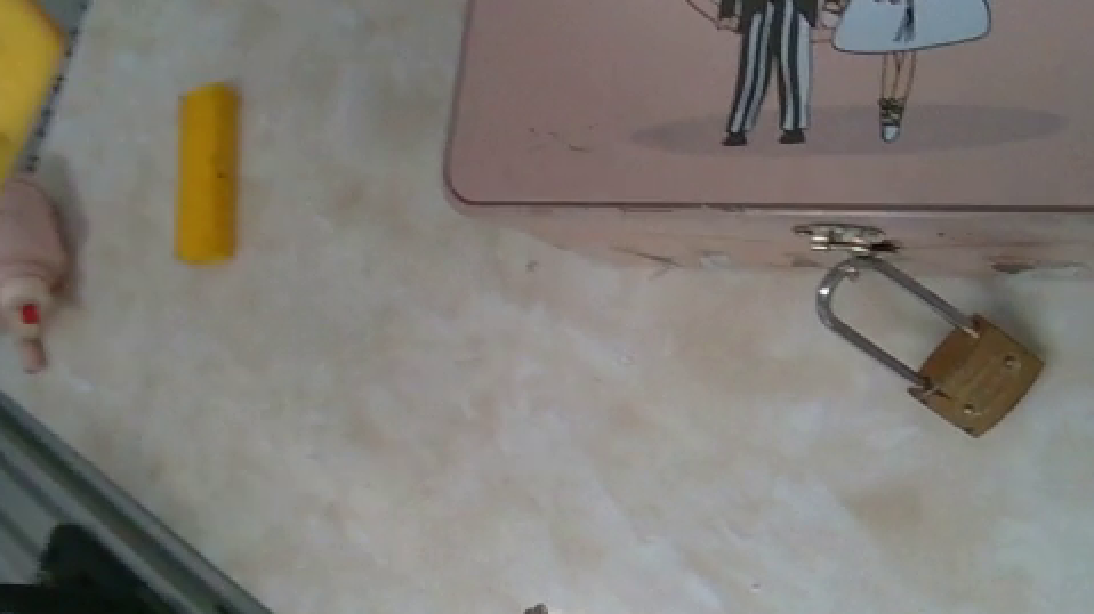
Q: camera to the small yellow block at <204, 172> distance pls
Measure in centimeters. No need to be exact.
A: about 46 cm
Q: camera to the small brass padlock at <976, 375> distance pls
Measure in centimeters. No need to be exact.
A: about 26 cm
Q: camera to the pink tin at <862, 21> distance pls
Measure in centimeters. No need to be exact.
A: about 22 cm
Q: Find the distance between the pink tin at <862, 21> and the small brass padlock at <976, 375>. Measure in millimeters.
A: about 106 mm
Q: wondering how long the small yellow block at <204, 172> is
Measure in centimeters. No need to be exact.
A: about 9 cm
